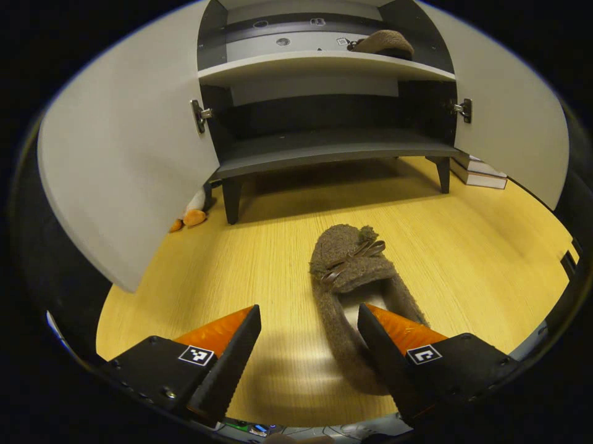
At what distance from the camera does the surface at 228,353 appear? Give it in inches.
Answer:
Approx. 3.0 inches.
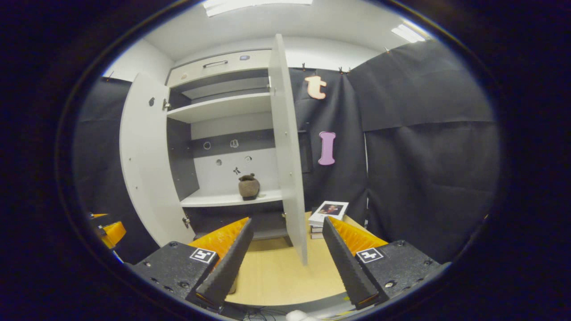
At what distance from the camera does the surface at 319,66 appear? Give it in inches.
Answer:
Approx. 42.4 inches.
